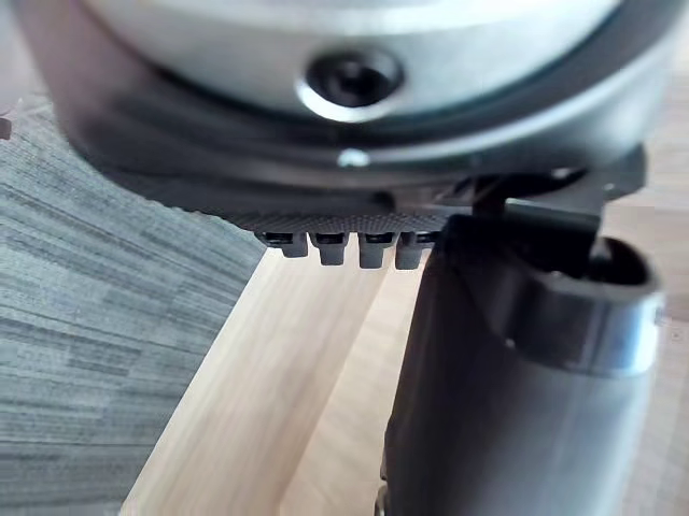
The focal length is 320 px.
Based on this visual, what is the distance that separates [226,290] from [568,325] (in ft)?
2.170

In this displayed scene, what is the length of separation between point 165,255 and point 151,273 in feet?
0.119

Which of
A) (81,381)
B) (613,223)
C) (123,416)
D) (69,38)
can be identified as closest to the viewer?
(69,38)

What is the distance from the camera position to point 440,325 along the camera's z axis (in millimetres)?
57

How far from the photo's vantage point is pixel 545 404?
0.150 ft

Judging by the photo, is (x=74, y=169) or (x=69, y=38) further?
(x=74, y=169)

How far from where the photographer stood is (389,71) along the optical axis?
0.044 meters

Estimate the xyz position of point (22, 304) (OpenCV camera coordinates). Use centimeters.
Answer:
(-44.3, 3.6, 41.8)

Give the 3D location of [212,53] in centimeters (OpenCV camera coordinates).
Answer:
(-2.0, -3.0, 4.3)

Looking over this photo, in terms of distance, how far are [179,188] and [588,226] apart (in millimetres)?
72

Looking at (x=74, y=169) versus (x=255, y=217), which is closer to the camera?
(x=255, y=217)

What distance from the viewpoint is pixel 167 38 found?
42 millimetres

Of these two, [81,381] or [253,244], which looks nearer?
[81,381]

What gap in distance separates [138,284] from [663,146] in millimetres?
681

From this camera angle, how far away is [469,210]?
0.205ft

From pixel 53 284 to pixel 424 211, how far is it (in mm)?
571

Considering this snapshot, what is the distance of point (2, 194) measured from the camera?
377 mm

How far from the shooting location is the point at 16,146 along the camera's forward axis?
1.232 ft

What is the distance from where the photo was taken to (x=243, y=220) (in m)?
0.077

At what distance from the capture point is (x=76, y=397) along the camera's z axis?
1.621ft

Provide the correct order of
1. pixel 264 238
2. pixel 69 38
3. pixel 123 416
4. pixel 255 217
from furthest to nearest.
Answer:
pixel 123 416 → pixel 264 238 → pixel 255 217 → pixel 69 38

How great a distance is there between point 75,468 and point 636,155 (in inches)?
29.90

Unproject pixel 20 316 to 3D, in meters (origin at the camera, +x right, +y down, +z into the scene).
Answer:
(-0.447, 0.051, 0.420)
